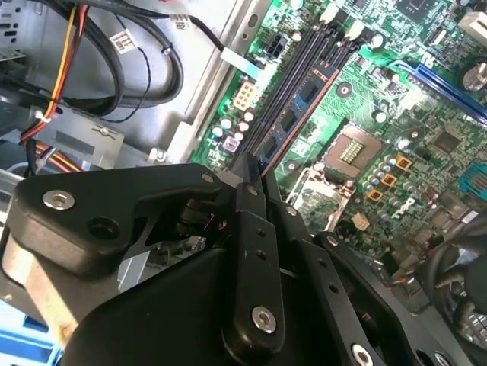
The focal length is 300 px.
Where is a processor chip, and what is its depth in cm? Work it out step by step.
Pixel: (445, 141)
Edges: (440, 150), (451, 133)
Size in pixels = √((451 - 440)² + (150 - 133)²) = 20 px
Physical size ≈ 1.6 cm
Distance from the camera = focal length · physical size / size in pixels = 300 · 1.6 / 20 = 24.0 cm
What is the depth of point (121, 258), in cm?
6.9
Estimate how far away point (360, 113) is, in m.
0.242
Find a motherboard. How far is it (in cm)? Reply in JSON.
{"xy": [364, 112], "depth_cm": 24.1}
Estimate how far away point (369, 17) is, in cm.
20.8
